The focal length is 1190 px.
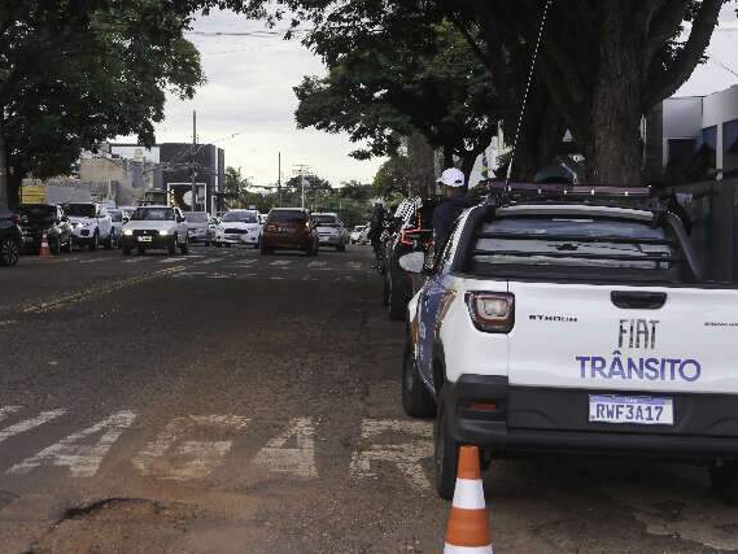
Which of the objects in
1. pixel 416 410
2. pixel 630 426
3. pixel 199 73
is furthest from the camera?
pixel 199 73

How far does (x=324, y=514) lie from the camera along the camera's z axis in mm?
6196

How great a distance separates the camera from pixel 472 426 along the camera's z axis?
235 inches

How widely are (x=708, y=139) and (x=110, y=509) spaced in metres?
25.4

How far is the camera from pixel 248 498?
650cm

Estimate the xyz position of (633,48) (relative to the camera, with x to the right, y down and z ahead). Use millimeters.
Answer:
(3480, -3003, 15666)

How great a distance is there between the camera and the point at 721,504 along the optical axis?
670 cm

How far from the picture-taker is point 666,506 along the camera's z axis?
21.7 feet

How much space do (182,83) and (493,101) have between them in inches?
453

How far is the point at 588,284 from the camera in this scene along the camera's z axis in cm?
596

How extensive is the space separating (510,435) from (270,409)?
145 inches

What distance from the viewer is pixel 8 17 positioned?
82.4 feet

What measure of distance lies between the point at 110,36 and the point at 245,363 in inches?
1179

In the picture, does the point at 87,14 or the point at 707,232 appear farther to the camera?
the point at 87,14

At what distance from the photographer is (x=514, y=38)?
19.8m

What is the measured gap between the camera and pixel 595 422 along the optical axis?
5936 millimetres

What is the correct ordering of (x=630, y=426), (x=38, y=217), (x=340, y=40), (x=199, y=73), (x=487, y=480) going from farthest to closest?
(x=199, y=73)
(x=38, y=217)
(x=340, y=40)
(x=487, y=480)
(x=630, y=426)

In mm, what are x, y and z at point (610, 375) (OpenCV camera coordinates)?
(1205, 492, 5947)

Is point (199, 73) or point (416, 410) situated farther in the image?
point (199, 73)

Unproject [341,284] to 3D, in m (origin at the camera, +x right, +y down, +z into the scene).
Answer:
(-0.54, 0.16, 23.83)

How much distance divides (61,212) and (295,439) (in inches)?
1342

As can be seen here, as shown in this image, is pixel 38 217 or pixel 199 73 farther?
pixel 199 73

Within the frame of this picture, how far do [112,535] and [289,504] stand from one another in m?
1.04
